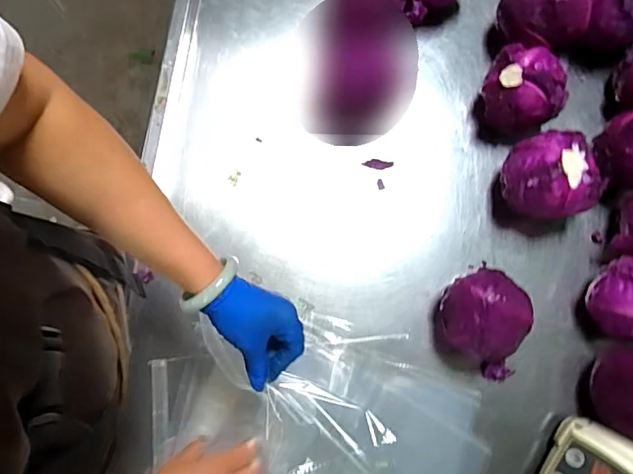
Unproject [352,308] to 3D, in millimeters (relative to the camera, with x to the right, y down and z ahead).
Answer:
(49, 98, 661)

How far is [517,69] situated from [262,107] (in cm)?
35.1

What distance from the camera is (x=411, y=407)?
632 millimetres

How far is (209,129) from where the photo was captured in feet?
2.29

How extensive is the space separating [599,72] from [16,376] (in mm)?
850

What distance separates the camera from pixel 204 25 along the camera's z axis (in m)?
0.73

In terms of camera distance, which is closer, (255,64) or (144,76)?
(255,64)

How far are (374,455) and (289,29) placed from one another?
0.60 meters

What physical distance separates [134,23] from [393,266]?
129.0cm

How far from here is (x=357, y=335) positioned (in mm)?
649

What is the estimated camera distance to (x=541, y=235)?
69.4 centimetres

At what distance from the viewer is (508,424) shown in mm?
644

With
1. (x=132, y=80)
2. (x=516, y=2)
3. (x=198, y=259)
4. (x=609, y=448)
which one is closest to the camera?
(x=198, y=259)

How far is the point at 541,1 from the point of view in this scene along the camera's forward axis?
2.114ft

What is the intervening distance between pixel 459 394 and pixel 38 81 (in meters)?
0.58

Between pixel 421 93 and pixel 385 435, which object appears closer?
pixel 385 435

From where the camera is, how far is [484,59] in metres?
0.75

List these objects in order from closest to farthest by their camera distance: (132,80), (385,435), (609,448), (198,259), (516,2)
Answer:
(198,259)
(385,435)
(609,448)
(516,2)
(132,80)

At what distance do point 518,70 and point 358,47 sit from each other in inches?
8.44

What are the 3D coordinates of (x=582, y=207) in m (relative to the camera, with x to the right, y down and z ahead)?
(0.343, -0.038, 0.621)

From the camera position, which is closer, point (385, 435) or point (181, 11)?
point (385, 435)

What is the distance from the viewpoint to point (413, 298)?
662mm

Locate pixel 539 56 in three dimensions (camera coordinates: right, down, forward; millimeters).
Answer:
(292, -235, 627)
